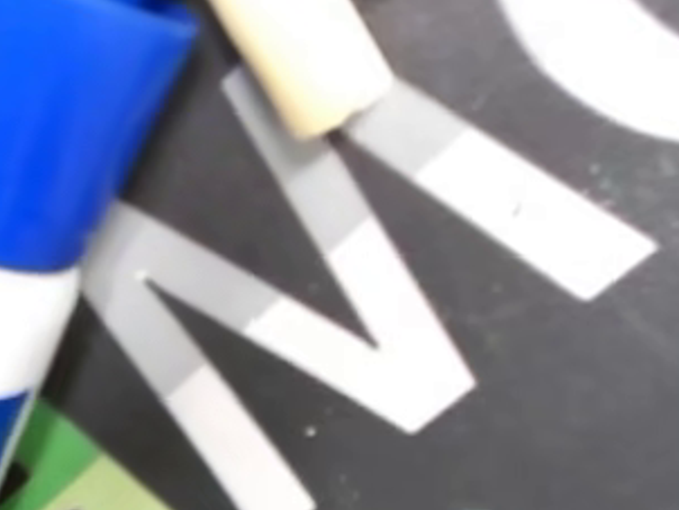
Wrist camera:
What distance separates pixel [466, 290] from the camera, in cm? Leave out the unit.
7.7
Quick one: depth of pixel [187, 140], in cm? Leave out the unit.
7.1
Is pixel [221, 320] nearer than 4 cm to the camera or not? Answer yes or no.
no
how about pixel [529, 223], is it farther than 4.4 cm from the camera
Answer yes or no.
yes
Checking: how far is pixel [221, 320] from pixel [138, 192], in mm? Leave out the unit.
15
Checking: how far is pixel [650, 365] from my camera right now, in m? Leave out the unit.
0.081
